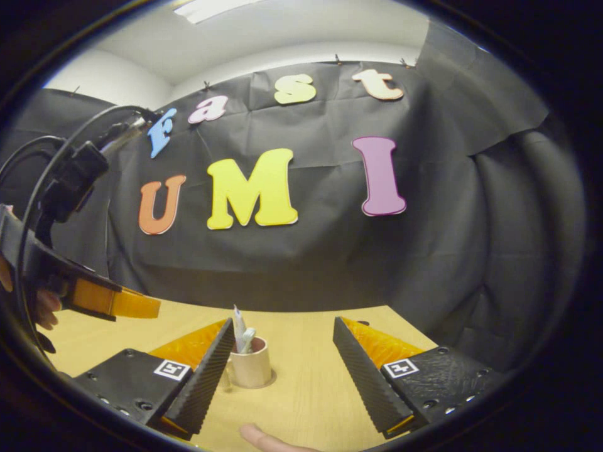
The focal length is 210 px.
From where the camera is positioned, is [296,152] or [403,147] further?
[296,152]

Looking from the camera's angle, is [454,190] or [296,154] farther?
[296,154]

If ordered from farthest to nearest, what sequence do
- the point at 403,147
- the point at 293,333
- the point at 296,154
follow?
the point at 296,154, the point at 403,147, the point at 293,333

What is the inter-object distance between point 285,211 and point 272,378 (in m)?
0.571

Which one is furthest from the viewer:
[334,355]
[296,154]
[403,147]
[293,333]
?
[296,154]

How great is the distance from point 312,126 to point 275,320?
82.7 centimetres

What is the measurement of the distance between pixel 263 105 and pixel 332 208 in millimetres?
655

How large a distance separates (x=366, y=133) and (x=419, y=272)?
58.6cm

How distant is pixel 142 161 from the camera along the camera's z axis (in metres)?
0.874

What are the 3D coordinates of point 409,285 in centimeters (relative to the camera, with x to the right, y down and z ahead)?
(37.3, 22.4, 59.2)

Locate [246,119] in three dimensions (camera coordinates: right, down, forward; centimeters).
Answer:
(-24.1, -56.2, 78.7)

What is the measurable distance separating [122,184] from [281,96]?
1.073 metres

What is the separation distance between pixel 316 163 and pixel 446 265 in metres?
0.609

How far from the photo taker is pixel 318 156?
693 mm

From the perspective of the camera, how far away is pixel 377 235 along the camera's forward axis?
2.026 ft

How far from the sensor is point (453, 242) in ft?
1.746

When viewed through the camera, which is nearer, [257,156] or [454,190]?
[454,190]

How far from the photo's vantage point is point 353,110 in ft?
2.257

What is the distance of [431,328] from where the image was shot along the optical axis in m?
0.538

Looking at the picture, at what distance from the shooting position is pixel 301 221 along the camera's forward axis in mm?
679

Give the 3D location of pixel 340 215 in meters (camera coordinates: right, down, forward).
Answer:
(0.127, -0.038, 0.639)

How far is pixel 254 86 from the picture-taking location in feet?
2.605

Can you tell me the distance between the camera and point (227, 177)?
758 millimetres
